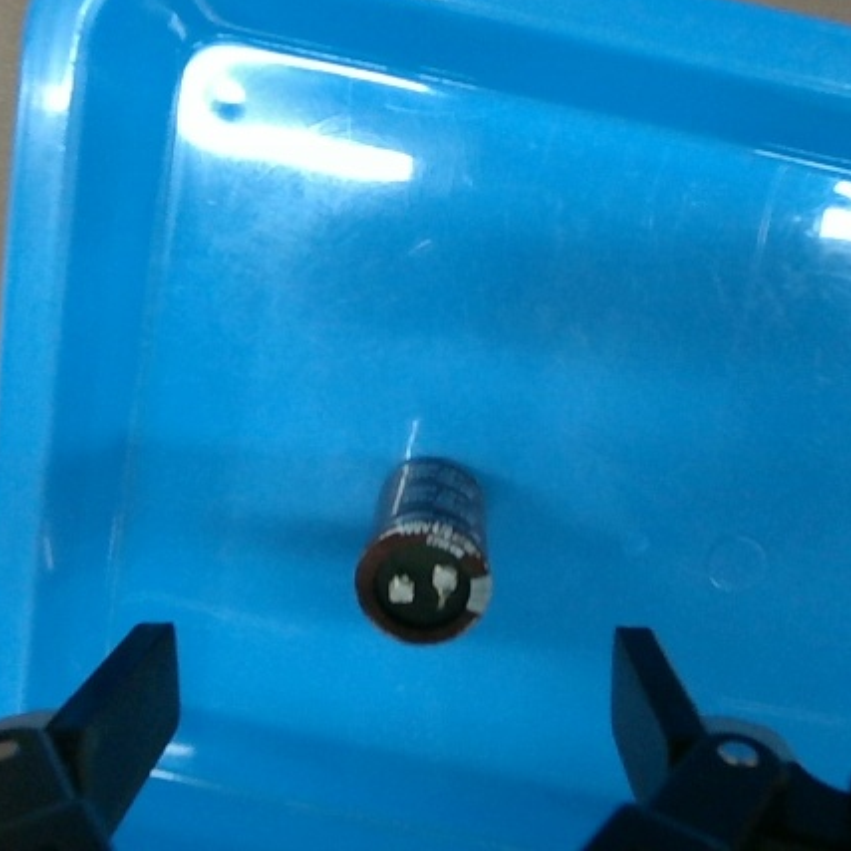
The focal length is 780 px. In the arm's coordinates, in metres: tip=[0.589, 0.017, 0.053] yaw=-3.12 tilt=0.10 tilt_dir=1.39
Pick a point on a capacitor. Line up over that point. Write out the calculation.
Capacitor: pixel (425, 561)
Where the gripper would land: (397, 650)
Gap right in the picture ≈ 0.006 m
Gap up in the picture ≈ 0.022 m
Picture right, in the arm's axes = (cos(yaw), sin(yaw)) = (cos(-3.12), sin(-3.12)) = (-1.000, -0.022)
Picture up, in the arm's axes = (-sin(yaw), cos(yaw)) = (0.022, -1.000)
Move = gap right × picture right + gap up × picture up = 0.006 × (-1.000, -0.022) + 0.022 × (0.022, -1.000) = (-0.006, -0.022) m
Target = tip + move = (0.589, 0.017) + (-0.006, -0.022) = (0.583, -0.005) m
Distance to move = √((-0.006)² + (-0.022)²) = 0.023 m
Lined up before moving (within 0.02 m)? 0.023 ≥ 0.02, so no
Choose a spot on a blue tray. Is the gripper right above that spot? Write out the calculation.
Blue tray: pixel (712, 272)
Where the gripper would land: (397, 650)
Gap right in the picture ≈ 0.080 m
Gap up in the picture ≈ 0.081 m
Picture right, in the arm's axes = (cos(yaw), sin(yaw)) = (cos(-3.12), sin(-3.12)) = (-1.000, -0.022)
Picture up, in the arm's axes = (-sin(yaw), cos(yaw)) = (0.022, -1.000)
Move = gap right × picture right + gap up × picture up = 0.080 × (-1.000, -0.022) + 0.081 × (0.022, -1.000) = (-0.078, -0.083) m
Target = tip + move = (0.589, 0.017) + (-0.078, -0.083) = (0.511, -0.066) m
Distance to move = √((-0.078)² + (-0.083)²) = 0.114 m
Lined up (within 0.02 m)? 0.114 ≥ 0.02, so no
